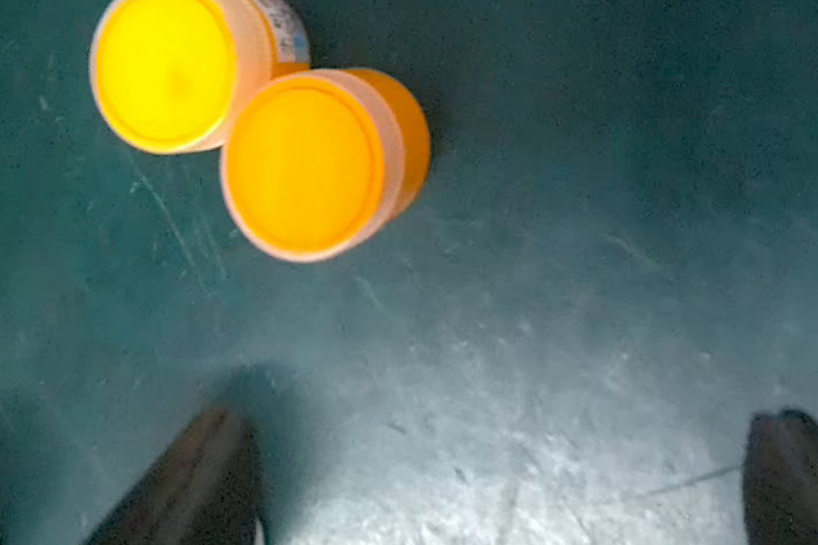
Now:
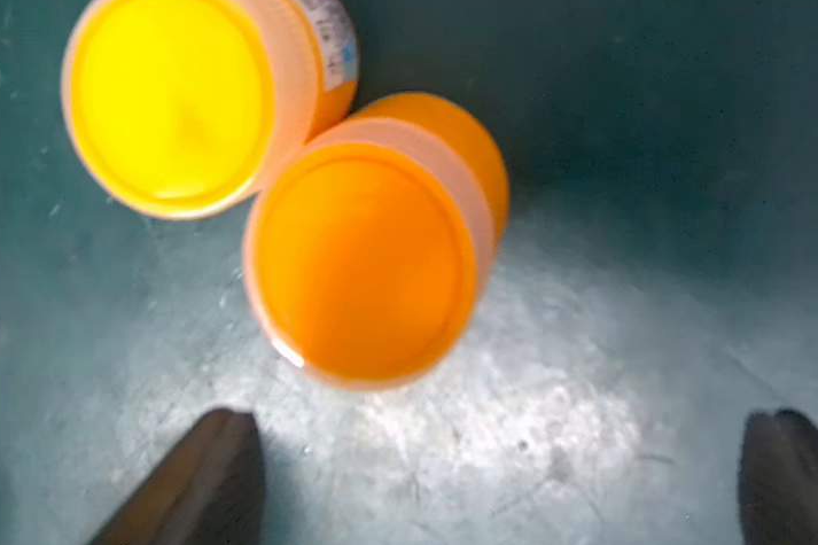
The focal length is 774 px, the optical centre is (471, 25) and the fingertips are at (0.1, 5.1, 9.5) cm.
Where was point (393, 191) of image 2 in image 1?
[321, 108]
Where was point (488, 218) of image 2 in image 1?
[402, 137]
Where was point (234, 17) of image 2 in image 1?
[205, 2]
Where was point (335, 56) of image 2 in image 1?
[286, 40]
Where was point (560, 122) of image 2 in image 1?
[463, 76]
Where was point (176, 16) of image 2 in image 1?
[165, 7]
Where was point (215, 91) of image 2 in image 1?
[194, 56]
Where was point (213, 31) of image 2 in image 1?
[191, 14]
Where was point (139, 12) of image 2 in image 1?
[140, 7]
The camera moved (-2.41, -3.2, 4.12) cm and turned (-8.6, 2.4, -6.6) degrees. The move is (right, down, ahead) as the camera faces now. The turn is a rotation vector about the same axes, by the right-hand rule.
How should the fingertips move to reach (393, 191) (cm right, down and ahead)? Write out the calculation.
Match in image 1: (321, 108)
Lens distortion: small
With the camera's turn undone = (321, 108) rotated by (8.6, -2.4, 6.6) degrees = (286, -28)
Disparity in y = -28 − 191 = -219 px
Pixels from centre = -28 − 25 = -53 px
Depth = (focal length × move down − pixels from centre × move ahead) ÷ disparity = (774 × (-3.2) − (-53) × 4.12) ÷ (-219) = (-2476.8 − (-218.36)) ÷ (-219) = -2258.44 ÷ (-219) = 10.3 cm
Right of the camera = (x − centre x) × depth ÷ focal length = (393 − 471) × 10.3 ÷ 774 = -1.0 cm
Down from the camera = (y − centre y) × depth ÷ focal length = (191 − 25) × 10.3 ÷ 774 = 2.2 cm
From the fingertips = (right, down, depth) − fingertips = (-1.0, 2.2, 10.3) − (0.1, 5.1, 9.5) = (-1.1, -2.9, 0.8) cm
Would closing now pinch that exact spot? no
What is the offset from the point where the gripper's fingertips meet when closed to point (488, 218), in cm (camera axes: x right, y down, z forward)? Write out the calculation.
Match in image 1: (402, 137)
Lens distortion: small
With the camera's turn undone = (402, 137) rotated by (8.6, -2.4, 6.6) degrees = (364, 10)
Disparity in y = 10 − 218 = -208 px
Pixels from centre = 10 − 25 = -15 px
Depth = (focal length × move down − pixels from centre × move ahead) ÷ disparity = (774 × (-3.2) − (-15) × 4.12) ÷ (-208) = (-2476.8 − (-61.8)) ÷ (-208) = -2415 ÷ (-208) = 11.6 cm
Right of the camera ≈ 0.3 cm
Down from the camera ≈ 2.7 cm
From the fingertips = (right, down, depth) − fingertips = (0.3, 2.7, 11.6) − (0.1, 5.1, 9.5) = (0.2, -2.4, 2.1) cm
Would closing now pinch that exact spot? no
